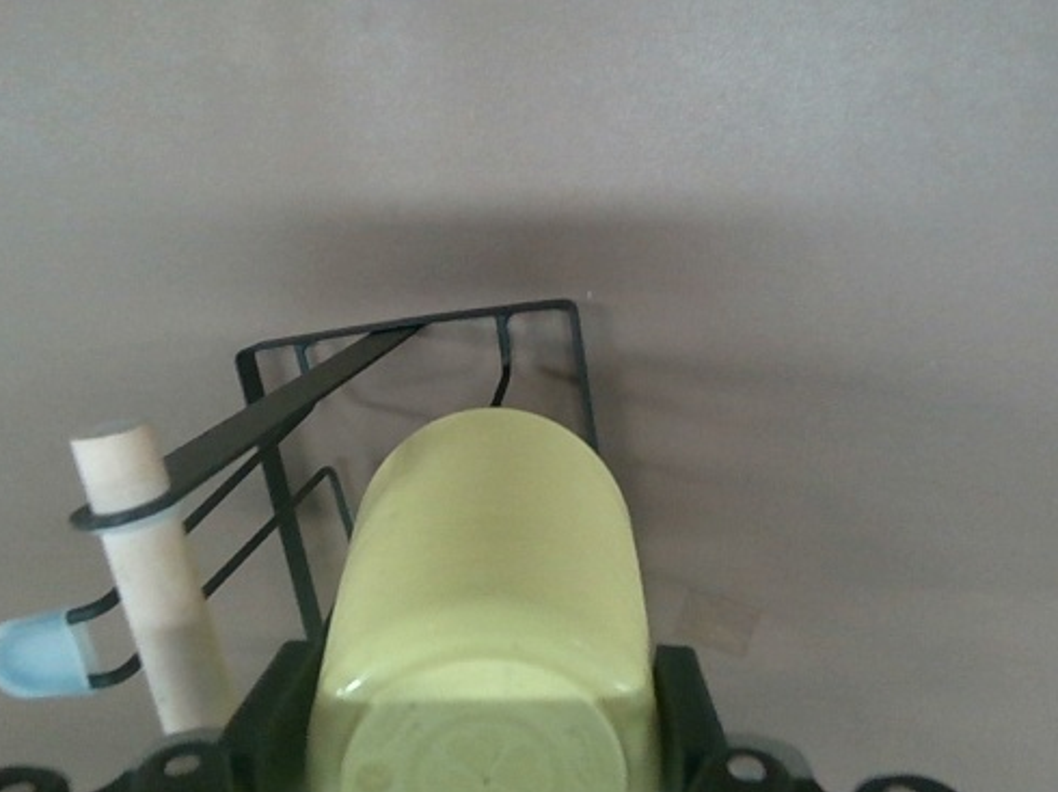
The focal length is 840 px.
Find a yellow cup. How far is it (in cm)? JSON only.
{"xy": [484, 745], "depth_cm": 12.9}
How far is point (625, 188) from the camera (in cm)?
29.1
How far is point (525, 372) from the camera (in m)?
0.312
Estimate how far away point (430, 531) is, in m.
0.154
